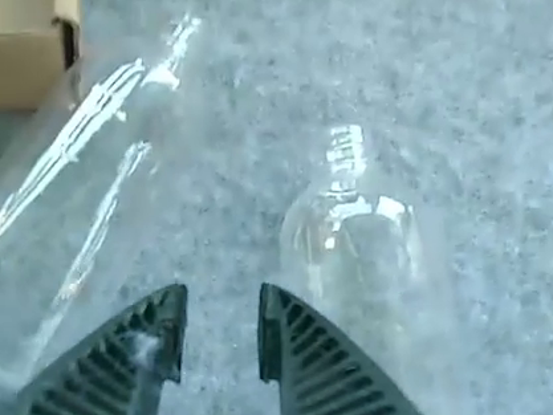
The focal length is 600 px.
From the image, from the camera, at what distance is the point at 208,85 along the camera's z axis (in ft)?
0.64

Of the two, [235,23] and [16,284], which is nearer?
[16,284]

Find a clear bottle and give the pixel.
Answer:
(350, 234)

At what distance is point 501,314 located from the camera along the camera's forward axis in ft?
0.61

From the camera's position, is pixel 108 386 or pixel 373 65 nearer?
pixel 108 386

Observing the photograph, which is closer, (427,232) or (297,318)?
(297,318)

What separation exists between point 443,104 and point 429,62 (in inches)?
0.69

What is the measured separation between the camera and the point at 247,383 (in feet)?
0.53

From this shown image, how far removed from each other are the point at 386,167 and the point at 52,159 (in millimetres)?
105

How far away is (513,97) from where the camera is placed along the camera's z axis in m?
0.22

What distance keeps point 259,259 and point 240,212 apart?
0.01 m

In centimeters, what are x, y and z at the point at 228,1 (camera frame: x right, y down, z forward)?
(-1.7, -7.4, 21.1)

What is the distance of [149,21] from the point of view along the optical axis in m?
0.20

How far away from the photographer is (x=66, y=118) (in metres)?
0.18

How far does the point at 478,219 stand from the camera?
0.644 feet

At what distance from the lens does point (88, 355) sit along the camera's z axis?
0.10m

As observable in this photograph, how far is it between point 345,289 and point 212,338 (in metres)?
0.04

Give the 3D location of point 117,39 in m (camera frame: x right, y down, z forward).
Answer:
(-0.053, -0.056, 0.196)
